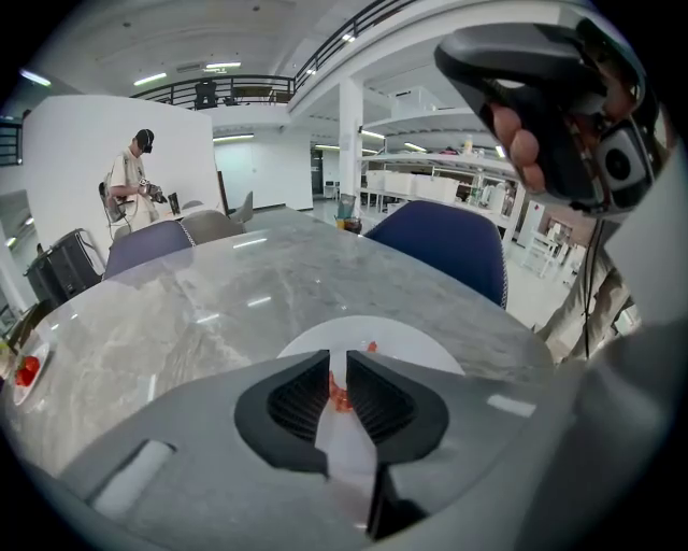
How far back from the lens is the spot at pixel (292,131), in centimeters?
about 396.5 centimeters

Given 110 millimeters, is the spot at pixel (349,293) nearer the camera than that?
no

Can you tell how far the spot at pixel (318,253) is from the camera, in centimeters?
about 32.4 centimeters

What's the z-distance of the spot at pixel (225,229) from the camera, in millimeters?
about 868 millimeters

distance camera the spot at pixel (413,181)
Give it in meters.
about 1.391 meters

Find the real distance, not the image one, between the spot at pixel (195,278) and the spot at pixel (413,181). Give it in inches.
about 69.0 inches

